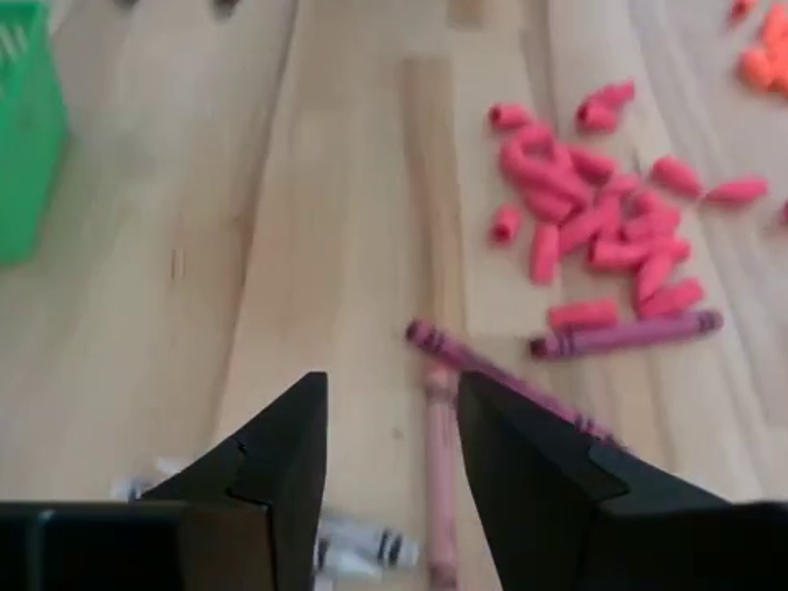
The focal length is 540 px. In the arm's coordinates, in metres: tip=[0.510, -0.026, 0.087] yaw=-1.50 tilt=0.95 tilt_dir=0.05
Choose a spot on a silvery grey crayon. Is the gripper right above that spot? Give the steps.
Silvery grey crayon: pixel (375, 540)
Where the gripper would land: (374, 494)
Error right in the picture ≈ 0.000 m
Error up in the picture ≈ -0.015 m
Picture right, in the arm's axes = (cos(yaw), sin(yaw)) = (cos(-1.50), sin(-1.50)) = (0.071, -0.997)
Picture up, in the arm's axes = (-sin(yaw), cos(yaw)) = (0.997, 0.071)
Move = error right * picture right + error up * picture up = 0.000 * (0.071, -0.997) + (-0.015) * (0.997, 0.071) = (-0.015, -0.001) m
Target = tip + move = (0.510, -0.026) + (-0.015, -0.001) = (0.495, -0.027) m
Length of the move = sqrt((-0.015)^2 + (-0.001)^2) = 0.015 m
Lined up (within 0.02 m)? 0.015 < 0.02, so yes
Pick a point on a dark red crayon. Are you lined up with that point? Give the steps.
Dark red crayon: pixel (572, 343)
Where the gripper would land: (374, 494)
Error right in the picture ≈ 0.078 m
Error up in the picture ≈ 0.055 m
Picture right, in the arm's axes = (cos(yaw), sin(yaw)) = (cos(-1.50), sin(-1.50)) = (0.071, -0.997)
Picture up, in the arm's axes = (-sin(yaw), cos(yaw)) = (0.997, 0.071)
Move = error right * picture right + error up * picture up = 0.078 * (0.071, -0.997) + 0.055 * (0.997, 0.071) = (0.060, -0.074) m
Target = tip + move = (0.510, -0.026) + (0.060, -0.074) = (0.570, -0.100) m
Length of the move = sqrt(0.060^2 + (-0.074)^2) = 0.095 m
Lined up (within 0.02 m)? 0.095 >= 0.02, so no
